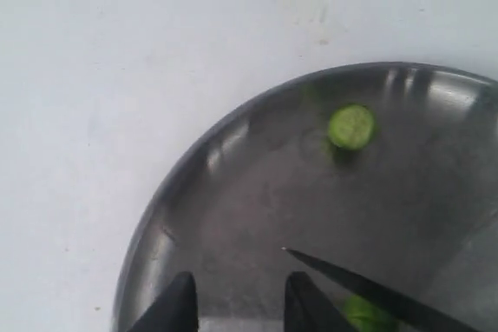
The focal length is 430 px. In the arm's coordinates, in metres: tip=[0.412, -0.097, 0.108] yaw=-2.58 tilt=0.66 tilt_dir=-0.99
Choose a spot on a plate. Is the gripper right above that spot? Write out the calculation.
Plate: pixel (412, 212)
Going straight down, the gripper lands at: (240, 312)
Error right in the image ≈ 0.084 m
Error up in the image ≈ 0.047 m
Image right, in the arm's axes = (cos(yaw), sin(yaw)) = (cos(-2.58), sin(-2.58)) = (-0.846, -0.533)
Image up, in the arm's axes = (-sin(yaw), cos(yaw)) = (0.533, -0.846)
Move = error right × image right + error up × image up = 0.084 × (-0.846, -0.533) + 0.047 × (0.533, -0.846) = (-0.046, -0.085) m
New position = tip + move = (0.412, -0.097) + (-0.046, -0.085) = (0.366, -0.182) m
Length of the move = √((-0.046)² + (-0.085)²) = 0.097 m
Lined up (within 0.02 m)? 0.097 ≥ 0.02, so no
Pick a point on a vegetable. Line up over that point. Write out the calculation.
Vegetable: pixel (350, 132)
Going straight down, the gripper lands at: (240, 312)
Error right in the image ≈ 0.054 m
Error up in the image ≈ 0.084 m
Image right, in the arm's axes = (cos(yaw), sin(yaw)) = (cos(-2.58), sin(-2.58)) = (-0.846, -0.533)
Image up, in the arm's axes = (-sin(yaw), cos(yaw)) = (0.533, -0.846)
Move = error right × image right + error up × image up = 0.054 × (-0.846, -0.533) + 0.084 × (0.533, -0.846) = (-0.001, -0.100) m
New position = tip + move = (0.412, -0.097) + (-0.001, -0.100) = (0.411, -0.197) m
Length of the move = √((-0.001)² + (-0.100)²) = 0.100 m
Lined up before moving (within 0.02 m)? 0.100 ≥ 0.02, so no
